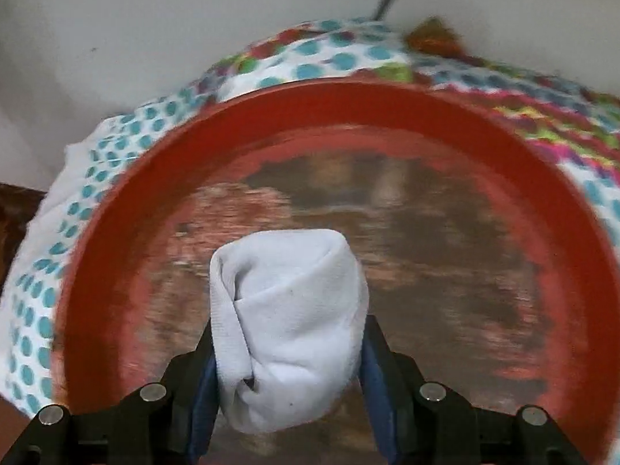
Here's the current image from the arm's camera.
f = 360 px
Q1. In this wrist-camera shot, is the red tray seen at (583, 246) to the right or the left of the rolled white sock seen at (289, 327)?
A1. right

Q2. Would a 9 cm gap between the fingers be wide enough for the rolled white sock seen at (289, 327)?
A2. yes

Q3. In this wrist-camera image, is the red tray seen at (583, 246) farther from the camera than the rolled white sock seen at (289, 327) or closer to it?
A3. farther

Q4. with the red tray seen at (583, 246) as reference, is the rolled white sock seen at (289, 327) up or down in the image
A4. down

